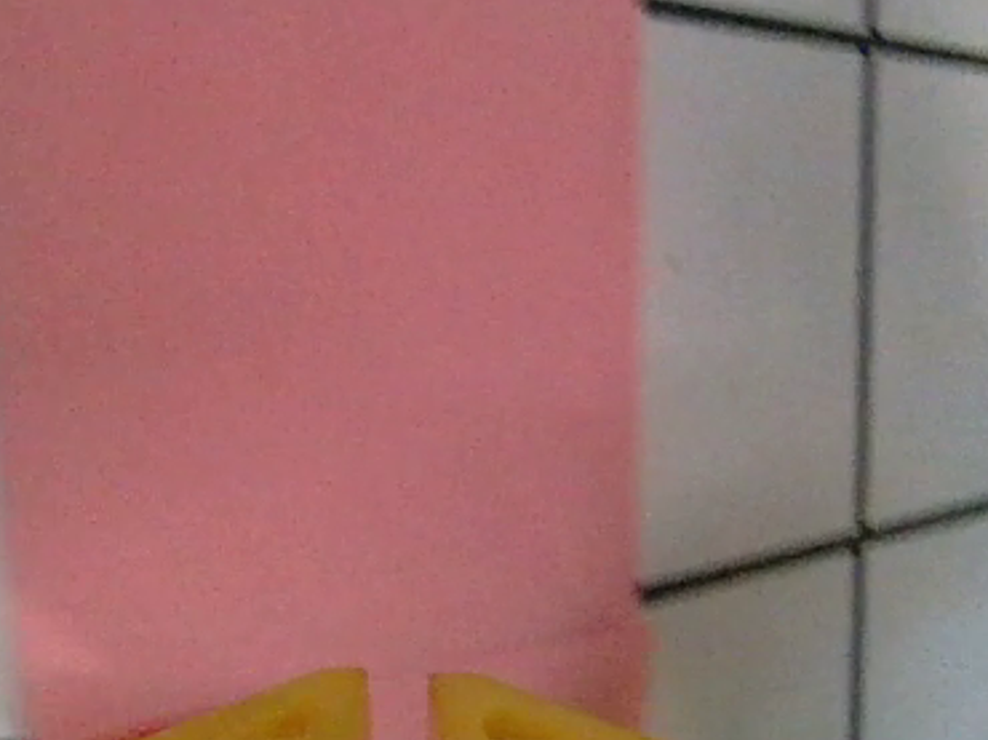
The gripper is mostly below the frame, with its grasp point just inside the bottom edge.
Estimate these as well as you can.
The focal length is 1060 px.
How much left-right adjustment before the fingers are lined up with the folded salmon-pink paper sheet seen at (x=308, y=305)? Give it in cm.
left 1.1
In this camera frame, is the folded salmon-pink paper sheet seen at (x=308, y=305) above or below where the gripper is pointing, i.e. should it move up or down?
up
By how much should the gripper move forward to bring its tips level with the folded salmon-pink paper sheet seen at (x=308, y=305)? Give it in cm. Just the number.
6.2
